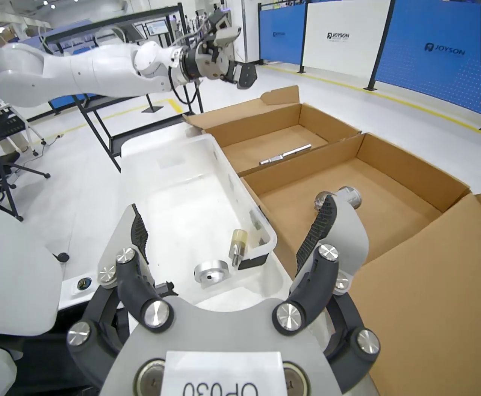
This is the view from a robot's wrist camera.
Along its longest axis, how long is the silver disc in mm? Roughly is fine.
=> 51
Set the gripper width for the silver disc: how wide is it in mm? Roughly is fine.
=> 34
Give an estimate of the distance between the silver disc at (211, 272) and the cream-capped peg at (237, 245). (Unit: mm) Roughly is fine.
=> 55
